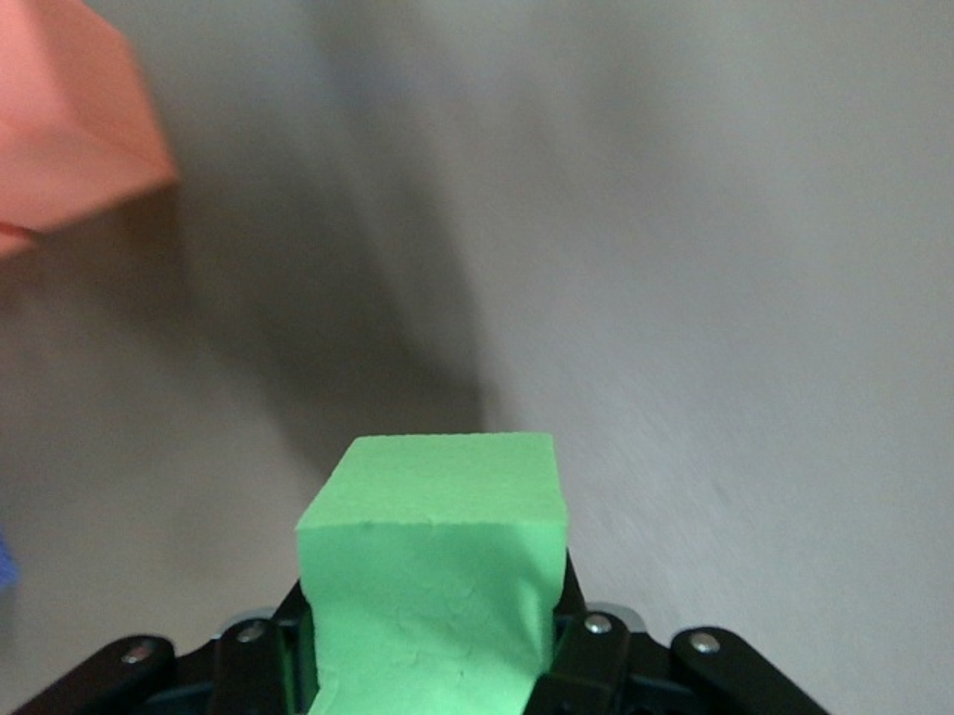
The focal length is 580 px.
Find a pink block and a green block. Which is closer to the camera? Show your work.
Pink block: at (81, 137), depth ≈ 18.4 cm
Green block: at (433, 536), depth ≈ 11.6 cm
Comparison: 11.6 < 18.4
Answer: green block
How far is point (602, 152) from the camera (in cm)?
22.5
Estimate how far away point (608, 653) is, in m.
0.105
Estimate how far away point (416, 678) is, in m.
0.122
